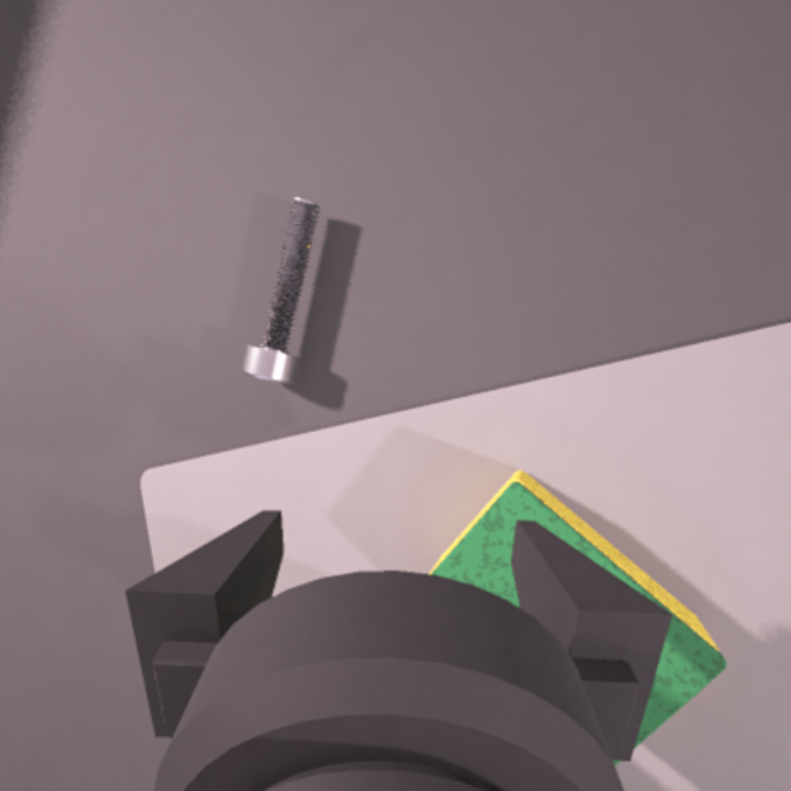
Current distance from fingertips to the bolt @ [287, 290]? roughly 15.1 centimeters
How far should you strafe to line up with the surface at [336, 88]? 3.9 centimeters to the left
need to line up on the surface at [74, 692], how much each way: 22.7 centimeters to the left / 20.8 centimeters down
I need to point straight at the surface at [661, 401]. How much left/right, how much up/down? 11.6 centimeters to the right / 2.5 centimeters up
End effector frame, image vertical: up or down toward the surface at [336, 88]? up
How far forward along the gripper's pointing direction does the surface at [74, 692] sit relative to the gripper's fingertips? roughly 9.9 centimeters
